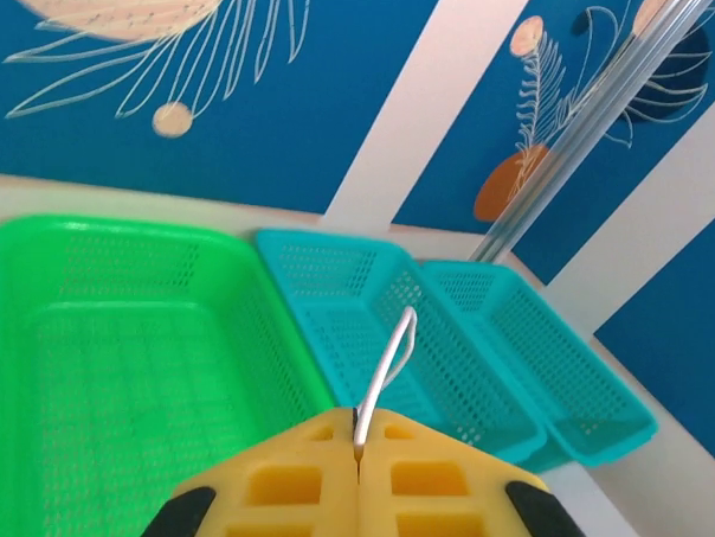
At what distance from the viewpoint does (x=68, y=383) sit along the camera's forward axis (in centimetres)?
41.7

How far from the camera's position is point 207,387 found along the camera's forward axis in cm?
48.3

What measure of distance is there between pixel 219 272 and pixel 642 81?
68.4cm

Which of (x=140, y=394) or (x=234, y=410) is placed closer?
(x=140, y=394)

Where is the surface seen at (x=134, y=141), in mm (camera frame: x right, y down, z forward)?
(-214, -122, 441)

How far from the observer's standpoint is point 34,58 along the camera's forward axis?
1.176ft

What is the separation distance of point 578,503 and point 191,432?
20.29 inches

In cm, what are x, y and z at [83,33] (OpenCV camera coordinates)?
(-21.8, -18.7, 36.2)

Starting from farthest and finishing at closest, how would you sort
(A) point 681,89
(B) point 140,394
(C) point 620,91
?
(C) point 620,91 > (A) point 681,89 > (B) point 140,394

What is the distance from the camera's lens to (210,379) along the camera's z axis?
0.491 meters

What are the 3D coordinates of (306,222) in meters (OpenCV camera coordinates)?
(-0.069, -0.062, 0.624)

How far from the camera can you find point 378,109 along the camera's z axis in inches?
21.74

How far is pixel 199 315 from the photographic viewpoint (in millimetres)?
550

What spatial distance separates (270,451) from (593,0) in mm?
716

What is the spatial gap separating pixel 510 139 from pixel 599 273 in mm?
264

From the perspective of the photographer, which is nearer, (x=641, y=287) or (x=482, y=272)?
(x=641, y=287)

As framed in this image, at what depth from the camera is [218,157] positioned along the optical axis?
49.5 centimetres

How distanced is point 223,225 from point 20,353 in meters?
0.244

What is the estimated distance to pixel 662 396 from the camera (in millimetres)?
681

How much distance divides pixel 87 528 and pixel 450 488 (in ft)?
1.253

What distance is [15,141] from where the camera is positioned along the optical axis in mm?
392

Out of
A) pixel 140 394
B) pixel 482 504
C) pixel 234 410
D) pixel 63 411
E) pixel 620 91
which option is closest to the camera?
pixel 482 504

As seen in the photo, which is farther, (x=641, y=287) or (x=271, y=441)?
(x=641, y=287)
